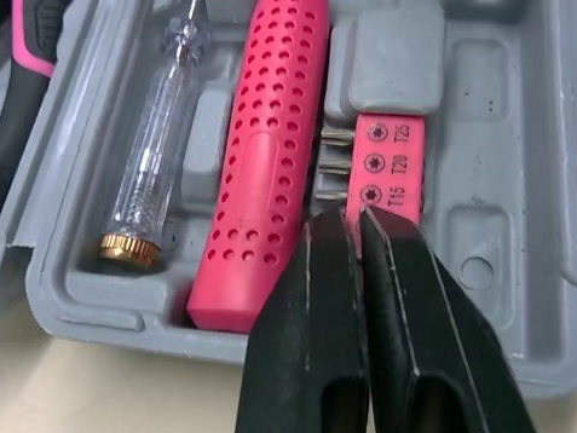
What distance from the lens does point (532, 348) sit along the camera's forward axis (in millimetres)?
91

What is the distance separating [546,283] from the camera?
8.9cm

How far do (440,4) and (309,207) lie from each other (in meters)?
0.066

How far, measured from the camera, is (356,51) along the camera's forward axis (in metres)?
0.111

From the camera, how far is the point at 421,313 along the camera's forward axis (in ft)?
0.205

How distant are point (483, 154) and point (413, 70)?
27 millimetres

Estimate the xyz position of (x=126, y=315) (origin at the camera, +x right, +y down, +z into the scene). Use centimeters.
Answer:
(-3.1, 1.9, 9.6)

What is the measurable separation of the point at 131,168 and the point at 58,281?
3.1 centimetres

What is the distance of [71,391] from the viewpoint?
0.127m

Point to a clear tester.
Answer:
[165,128]

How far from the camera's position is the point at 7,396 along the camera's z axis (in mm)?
129

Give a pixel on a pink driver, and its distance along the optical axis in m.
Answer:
(267, 166), 0.107 m

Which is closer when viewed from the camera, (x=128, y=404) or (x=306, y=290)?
(x=306, y=290)

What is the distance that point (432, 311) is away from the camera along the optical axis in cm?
6.3

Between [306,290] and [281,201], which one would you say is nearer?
[306,290]

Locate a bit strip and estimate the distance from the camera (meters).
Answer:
(390, 159), 0.103 meters

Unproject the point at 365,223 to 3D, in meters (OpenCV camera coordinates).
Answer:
(0.016, 0.001, 0.097)

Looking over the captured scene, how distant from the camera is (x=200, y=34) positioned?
132mm

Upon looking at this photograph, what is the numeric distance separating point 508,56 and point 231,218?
0.272 ft
